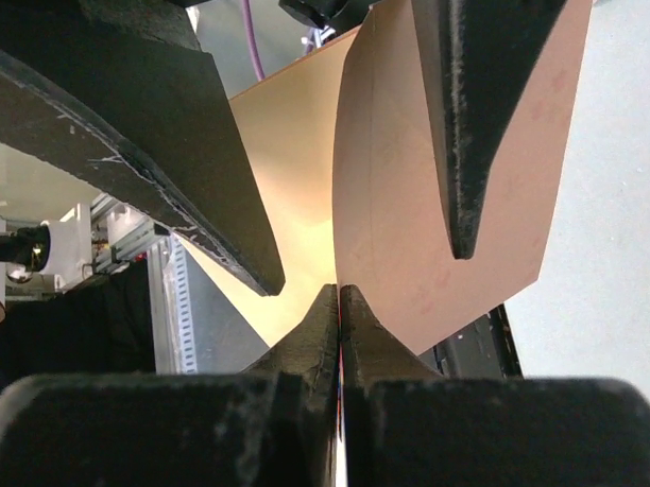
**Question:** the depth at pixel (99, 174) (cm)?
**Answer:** 8.1

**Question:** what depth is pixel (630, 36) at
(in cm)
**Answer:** 33.3

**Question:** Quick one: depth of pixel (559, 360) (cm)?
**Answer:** 35.1

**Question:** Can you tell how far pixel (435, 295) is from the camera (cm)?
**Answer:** 16.2

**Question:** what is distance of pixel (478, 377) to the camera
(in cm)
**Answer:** 39.1

